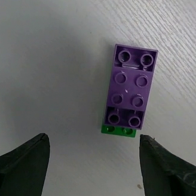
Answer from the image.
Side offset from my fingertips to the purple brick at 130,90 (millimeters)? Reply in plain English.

The lateral offset of the purple brick at 130,90 from the gripper fingertips is 27 millimeters to the right.

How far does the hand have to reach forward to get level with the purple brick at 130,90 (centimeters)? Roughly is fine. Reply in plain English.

To be level with the purple brick at 130,90, the gripper must still advance 5 centimeters.

